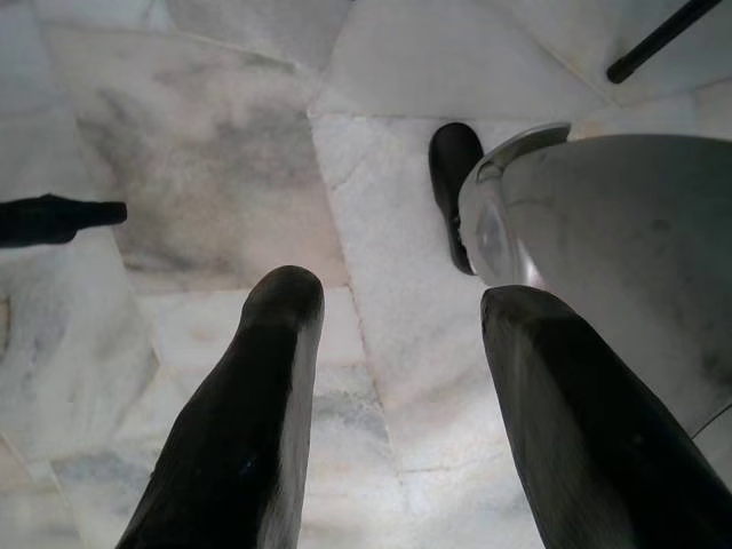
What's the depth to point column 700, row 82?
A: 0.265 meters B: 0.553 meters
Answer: B
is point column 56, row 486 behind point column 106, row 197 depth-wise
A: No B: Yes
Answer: B
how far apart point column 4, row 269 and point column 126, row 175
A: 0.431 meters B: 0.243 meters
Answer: B
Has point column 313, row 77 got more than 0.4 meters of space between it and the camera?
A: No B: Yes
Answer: B
